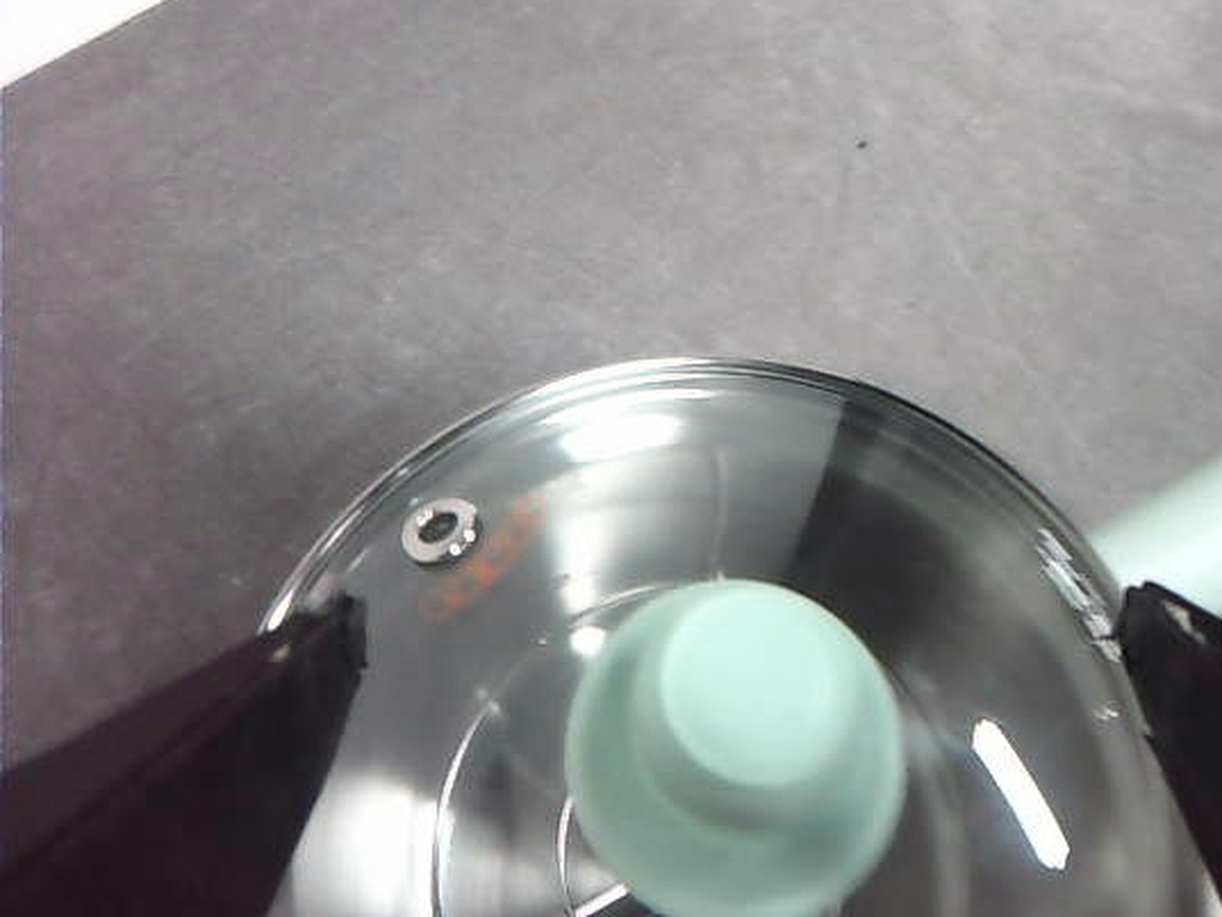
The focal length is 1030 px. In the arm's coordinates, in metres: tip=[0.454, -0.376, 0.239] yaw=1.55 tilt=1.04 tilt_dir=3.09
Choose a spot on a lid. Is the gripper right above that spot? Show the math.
Lid: pixel (513, 554)
Spot straight below the gripper: (748, 667)
Offset right in the picture ~ -0.045 m
Offset up in the picture ~ 0.048 m
Picture right, in the arm's axes = (cos(yaw), sin(yaw)) = (cos(1.55), sin(1.55)) = (0.021, 1.000)
Picture up, in the arm's axes = (-sin(yaw), cos(yaw)) = (-1.000, 0.021)
Move = offset right * picture right + offset up * picture up = -0.045 * (0.021, 1.000) + 0.048 * (-1.000, 0.021) = (-0.049, -0.044) m
Target = tip + move = (0.454, -0.376) + (-0.049, -0.044) = (0.405, -0.420) m
Distance to move = sqrt((-0.049)**2 + (-0.044)**2) = 0.066 m
Lined up (within 0.02 m)? 0.066 >= 0.02, so no
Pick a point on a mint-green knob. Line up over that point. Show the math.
Mint-green knob: pixel (736, 756)
Spot straight below the gripper: (748, 667)
Offset right in the picture ~ -0.002 m
Offset up in the picture ~ -0.011 m
Picture right, in the arm's axes = (cos(yaw), sin(yaw)) = (cos(1.55), sin(1.55)) = (0.021, 1.000)
Picture up, in the arm's axes = (-sin(yaw), cos(yaw)) = (-1.000, 0.021)
Move = offset right * picture right + offset up * picture up = -0.002 * (0.021, 1.000) + (-0.011) * (-1.000, 0.021) = (0.011, -0.002) m
Target = tip + move = (0.454, -0.376) + (0.011, -0.002) = (0.465, -0.378) m
Distance to move = sqrt(0.011**2 + (-0.002)**2) = 0.011 m
Already lined up (within 0.02 m)? 0.011 < 0.02, so yes
